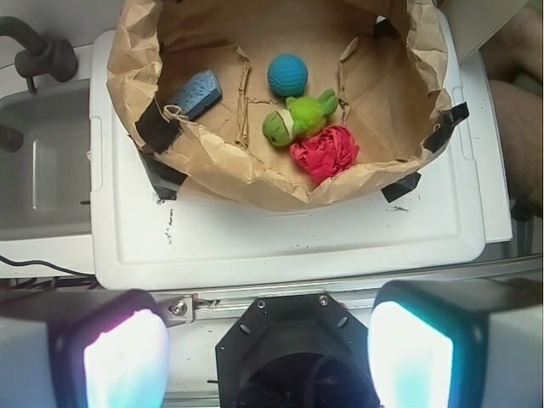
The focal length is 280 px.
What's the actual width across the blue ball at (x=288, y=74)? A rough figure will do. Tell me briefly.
39 millimetres, roughly.
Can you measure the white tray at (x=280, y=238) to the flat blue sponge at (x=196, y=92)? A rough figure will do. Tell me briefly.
Close to 170 millimetres.
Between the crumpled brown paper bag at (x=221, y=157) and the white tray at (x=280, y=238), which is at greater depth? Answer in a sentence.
That's the white tray.
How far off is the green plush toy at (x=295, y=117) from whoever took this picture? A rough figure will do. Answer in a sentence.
The green plush toy at (x=295, y=117) sits about 264 millimetres away.
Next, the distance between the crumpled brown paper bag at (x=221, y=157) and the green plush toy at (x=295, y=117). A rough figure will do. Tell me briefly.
Around 123 millimetres, point to point.
